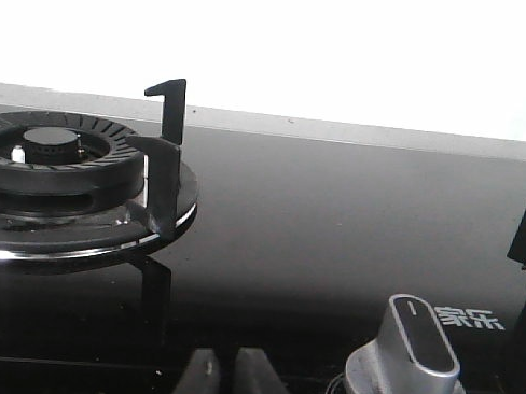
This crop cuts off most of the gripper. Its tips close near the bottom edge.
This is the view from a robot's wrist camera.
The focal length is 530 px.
(1) aim check on the silver knob at (400, 377), tolerance 2.6 centimetres
Solution: no
(2) remaining TCP advance to the silver knob at (400, 377)? I need it in centimetres. A rough figure will do. Write numbers in words.
Solution: five centimetres
